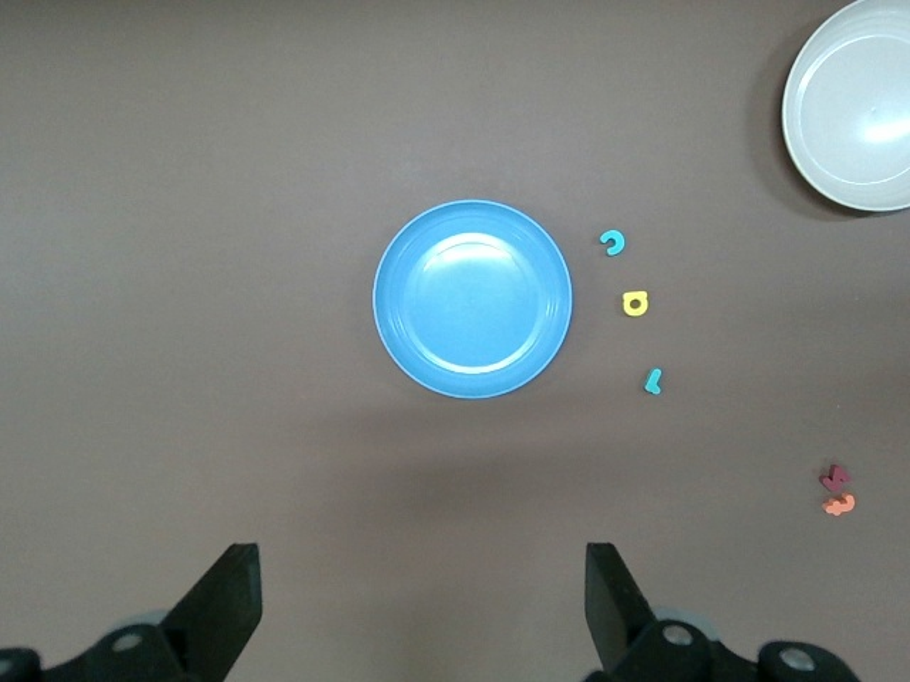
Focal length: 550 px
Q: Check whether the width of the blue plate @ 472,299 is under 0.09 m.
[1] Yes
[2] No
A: 2
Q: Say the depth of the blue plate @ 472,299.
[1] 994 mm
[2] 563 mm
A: 2
